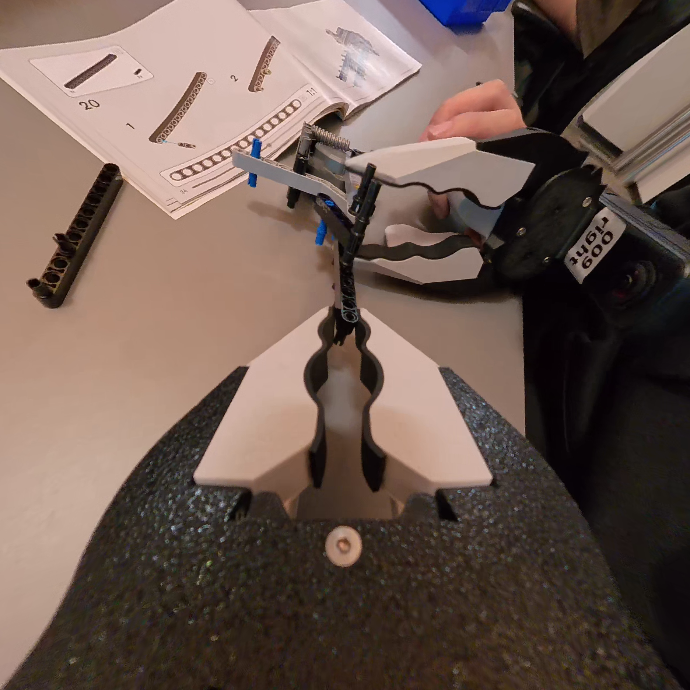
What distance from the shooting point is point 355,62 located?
0.311 metres

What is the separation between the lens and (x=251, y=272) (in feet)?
0.586

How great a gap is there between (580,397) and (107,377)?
294 millimetres

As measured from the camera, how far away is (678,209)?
0.819 ft

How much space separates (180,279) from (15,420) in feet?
0.289

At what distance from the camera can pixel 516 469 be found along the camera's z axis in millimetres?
67

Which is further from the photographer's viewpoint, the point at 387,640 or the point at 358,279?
the point at 358,279

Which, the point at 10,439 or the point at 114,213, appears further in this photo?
the point at 114,213

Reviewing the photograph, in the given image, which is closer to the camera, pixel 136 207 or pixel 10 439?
pixel 10 439

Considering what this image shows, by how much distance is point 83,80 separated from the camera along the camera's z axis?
181mm

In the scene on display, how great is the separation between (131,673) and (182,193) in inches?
8.16

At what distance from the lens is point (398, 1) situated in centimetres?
43.5

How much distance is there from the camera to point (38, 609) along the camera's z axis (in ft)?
0.331

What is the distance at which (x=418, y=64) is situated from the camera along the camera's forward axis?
0.364m

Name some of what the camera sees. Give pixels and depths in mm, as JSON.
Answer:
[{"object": "blue bin", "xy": [463, 4], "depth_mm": 450}, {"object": "grey table", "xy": [145, 333], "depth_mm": 145}, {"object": "open instruction booklet", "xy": [184, 84], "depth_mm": 206}]

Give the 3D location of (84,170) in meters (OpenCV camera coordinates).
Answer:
(-0.143, -0.096, 0.162)

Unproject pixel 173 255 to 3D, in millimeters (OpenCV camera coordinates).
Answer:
(-95, -50, 164)

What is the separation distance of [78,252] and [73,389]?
6.5cm
